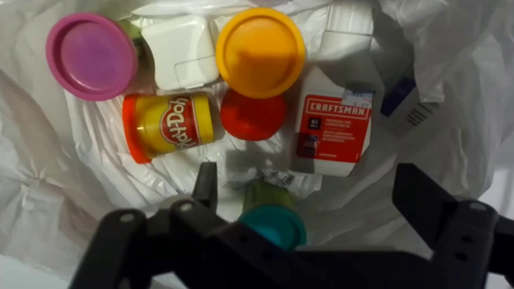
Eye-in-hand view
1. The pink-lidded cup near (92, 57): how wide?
About 5.1 cm.
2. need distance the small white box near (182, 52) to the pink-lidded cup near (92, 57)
Around 5.3 cm.
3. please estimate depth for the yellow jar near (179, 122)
Around 21.7 cm.
